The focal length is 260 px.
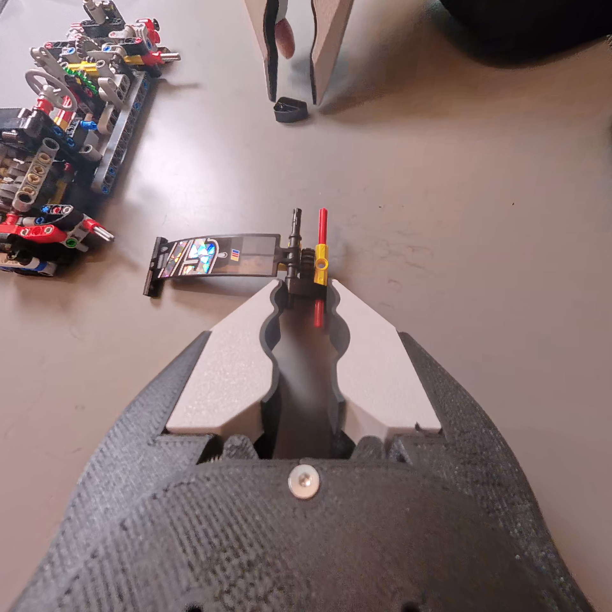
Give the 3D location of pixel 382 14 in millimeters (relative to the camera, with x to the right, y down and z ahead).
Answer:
(66, -249, 219)

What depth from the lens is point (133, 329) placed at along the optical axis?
162 mm

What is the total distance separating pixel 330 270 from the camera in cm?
16.0

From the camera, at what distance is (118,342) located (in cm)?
16.1

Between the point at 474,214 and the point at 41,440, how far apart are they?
29.0 centimetres

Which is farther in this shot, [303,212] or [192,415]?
[303,212]

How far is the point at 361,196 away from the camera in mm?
172

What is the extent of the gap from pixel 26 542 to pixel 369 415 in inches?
7.85

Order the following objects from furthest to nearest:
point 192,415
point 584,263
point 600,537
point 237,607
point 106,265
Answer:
1. point 106,265
2. point 584,263
3. point 600,537
4. point 192,415
5. point 237,607

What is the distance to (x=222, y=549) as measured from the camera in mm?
42

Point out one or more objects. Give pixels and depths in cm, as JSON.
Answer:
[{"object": "black stickered wing panel", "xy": [218, 258], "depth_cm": 14.1}, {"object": "red axle", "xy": [322, 225], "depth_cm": 14.9}, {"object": "yellow connector", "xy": [320, 263], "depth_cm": 14.6}, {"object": "grey table", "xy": [463, 231], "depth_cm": 15.7}]

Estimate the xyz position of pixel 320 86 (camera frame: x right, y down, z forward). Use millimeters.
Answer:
(10, -154, 181)

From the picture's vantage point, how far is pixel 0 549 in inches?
5.28

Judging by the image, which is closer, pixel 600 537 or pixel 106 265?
pixel 600 537

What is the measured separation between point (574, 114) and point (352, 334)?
227 mm

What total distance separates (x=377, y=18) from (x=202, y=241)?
9.82 inches

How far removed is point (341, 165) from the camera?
0.181m

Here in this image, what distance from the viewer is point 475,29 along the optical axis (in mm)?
184
